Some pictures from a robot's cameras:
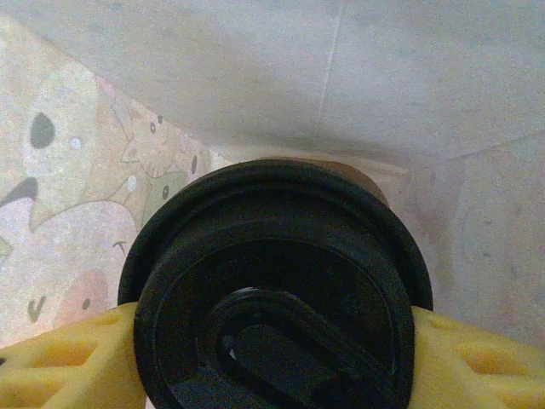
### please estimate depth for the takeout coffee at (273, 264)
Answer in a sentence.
That's 7.5 cm.

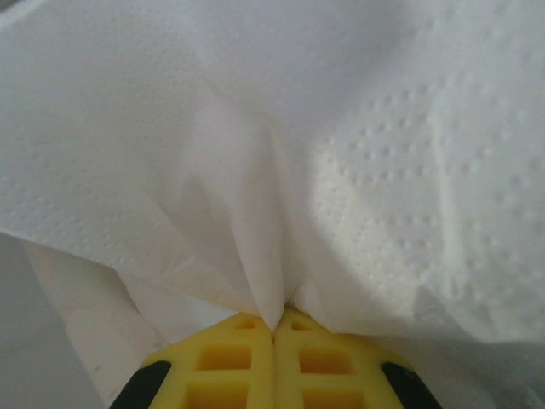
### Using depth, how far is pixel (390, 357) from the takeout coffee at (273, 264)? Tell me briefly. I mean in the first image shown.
Around 3.5 cm.

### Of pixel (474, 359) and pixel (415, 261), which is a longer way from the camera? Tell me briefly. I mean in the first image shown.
pixel (415, 261)

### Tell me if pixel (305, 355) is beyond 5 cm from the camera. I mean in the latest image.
Yep

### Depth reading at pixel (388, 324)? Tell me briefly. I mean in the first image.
Maybe 7.6 cm.

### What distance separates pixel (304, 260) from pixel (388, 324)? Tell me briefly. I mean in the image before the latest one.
approx 2.5 cm

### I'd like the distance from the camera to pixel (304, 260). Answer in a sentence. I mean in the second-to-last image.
The camera is 7.5 cm from pixel (304, 260).

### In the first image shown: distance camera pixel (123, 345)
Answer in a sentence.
It's roughly 7.4 cm from the lens.

